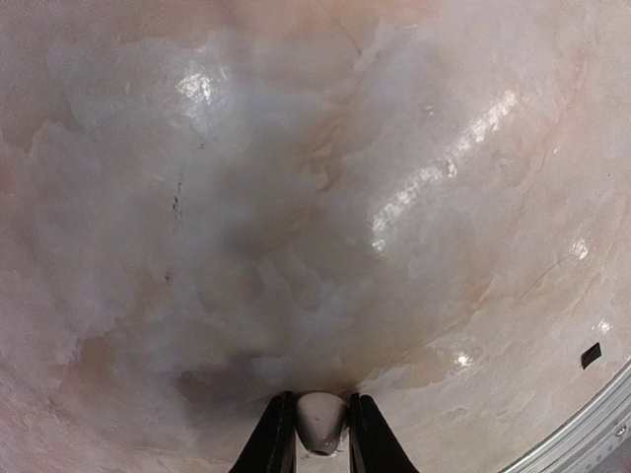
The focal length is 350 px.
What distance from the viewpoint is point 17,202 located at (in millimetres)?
64

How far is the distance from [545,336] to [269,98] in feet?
0.37

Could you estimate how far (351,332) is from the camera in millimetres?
87

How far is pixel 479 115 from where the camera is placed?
0.227ft

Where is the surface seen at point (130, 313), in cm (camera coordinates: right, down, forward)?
(-4.7, 1.9, 7.8)

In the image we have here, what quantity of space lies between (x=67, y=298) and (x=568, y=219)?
14.0 cm

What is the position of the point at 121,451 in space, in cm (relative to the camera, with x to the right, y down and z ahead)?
(-7.3, 8.1, 10.0)

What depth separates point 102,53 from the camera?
0.183 feet

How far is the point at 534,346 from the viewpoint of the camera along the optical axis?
0.10 m

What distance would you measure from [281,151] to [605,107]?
0.303 feet

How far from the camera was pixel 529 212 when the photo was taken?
0.262 ft

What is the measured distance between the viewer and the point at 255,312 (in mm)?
82

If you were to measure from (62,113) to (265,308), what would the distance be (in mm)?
66

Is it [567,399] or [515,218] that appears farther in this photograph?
[567,399]

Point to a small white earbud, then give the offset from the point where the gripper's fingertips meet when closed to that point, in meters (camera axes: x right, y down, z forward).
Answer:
(322, 419), offset (0.001, 0.001, -0.005)

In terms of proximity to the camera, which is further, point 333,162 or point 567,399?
point 567,399

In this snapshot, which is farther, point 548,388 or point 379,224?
point 548,388

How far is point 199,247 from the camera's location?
0.07 metres
